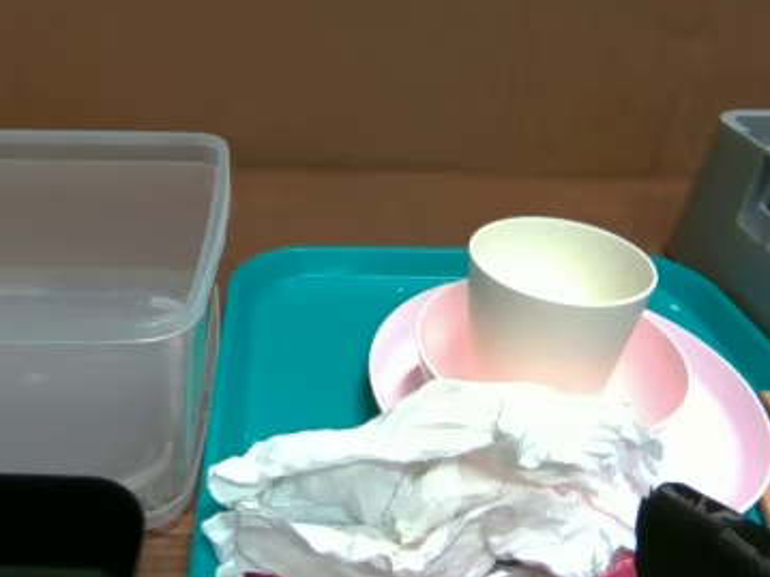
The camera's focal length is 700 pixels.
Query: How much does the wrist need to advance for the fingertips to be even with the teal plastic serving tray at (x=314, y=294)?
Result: 31.5cm
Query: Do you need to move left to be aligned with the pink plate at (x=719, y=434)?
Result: No
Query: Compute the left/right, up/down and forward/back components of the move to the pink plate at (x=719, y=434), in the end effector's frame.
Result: Right 19.1cm, down 14.0cm, forward 18.4cm
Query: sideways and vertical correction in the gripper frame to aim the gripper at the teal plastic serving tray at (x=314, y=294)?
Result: Right 0.3cm, down 13.8cm
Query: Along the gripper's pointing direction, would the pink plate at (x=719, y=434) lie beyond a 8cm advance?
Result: Yes
